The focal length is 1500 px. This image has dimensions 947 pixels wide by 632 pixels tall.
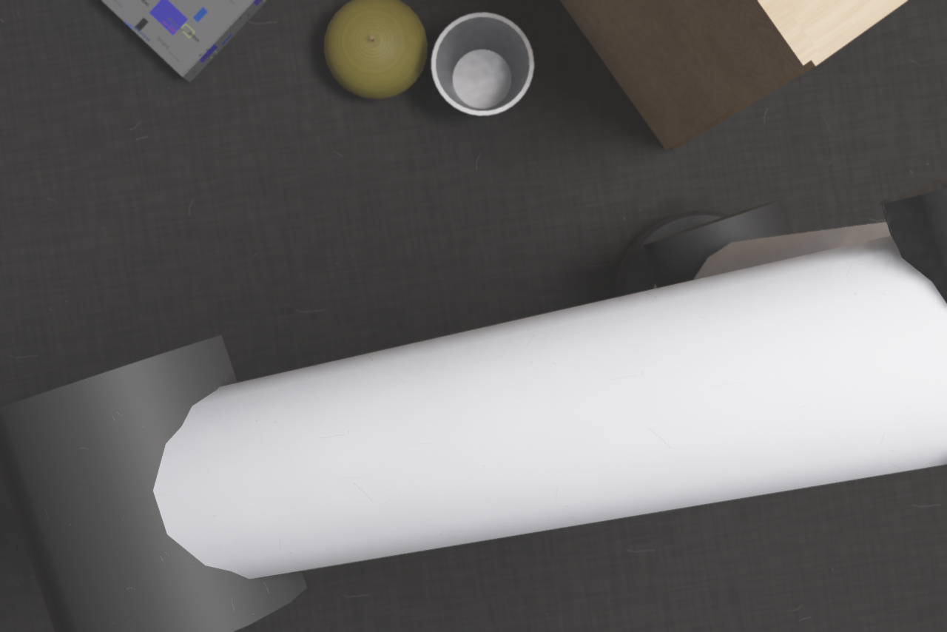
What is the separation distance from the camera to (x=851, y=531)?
1.19m

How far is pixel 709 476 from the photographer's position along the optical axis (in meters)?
0.48

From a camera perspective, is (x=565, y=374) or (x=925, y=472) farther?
(x=925, y=472)

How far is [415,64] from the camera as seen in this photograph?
1.13 m

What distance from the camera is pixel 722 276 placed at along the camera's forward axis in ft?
1.62

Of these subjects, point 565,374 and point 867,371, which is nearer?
point 867,371

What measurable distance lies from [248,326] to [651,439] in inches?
29.57

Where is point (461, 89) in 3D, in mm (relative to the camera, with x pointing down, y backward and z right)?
(-178, -1177, -10)

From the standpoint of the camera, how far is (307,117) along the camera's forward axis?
118.2cm

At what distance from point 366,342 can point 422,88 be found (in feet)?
0.67

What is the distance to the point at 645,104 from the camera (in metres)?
1.13

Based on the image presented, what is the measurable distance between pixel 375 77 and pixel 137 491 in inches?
24.54

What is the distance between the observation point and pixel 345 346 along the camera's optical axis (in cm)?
118.8

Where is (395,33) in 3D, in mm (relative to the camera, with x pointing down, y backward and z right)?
(-209, -1111, -58)

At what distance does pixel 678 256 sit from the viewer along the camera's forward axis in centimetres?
96.4

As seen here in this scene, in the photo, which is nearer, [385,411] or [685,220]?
[385,411]

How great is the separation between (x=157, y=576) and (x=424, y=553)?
2.162ft

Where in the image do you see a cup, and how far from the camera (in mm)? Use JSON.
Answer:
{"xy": [482, 64], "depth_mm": 1177}
